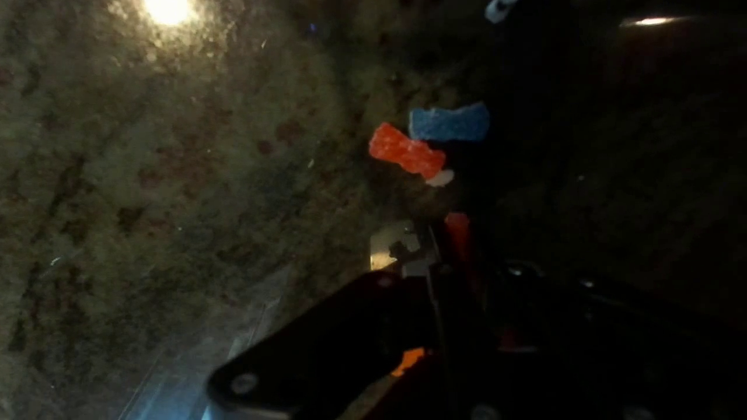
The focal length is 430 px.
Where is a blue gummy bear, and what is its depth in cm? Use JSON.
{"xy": [451, 123], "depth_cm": 15.9}
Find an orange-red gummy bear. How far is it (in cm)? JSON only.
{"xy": [402, 149], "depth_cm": 15.9}
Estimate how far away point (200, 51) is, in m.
0.149
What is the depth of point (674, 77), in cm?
15.8
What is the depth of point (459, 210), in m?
0.175
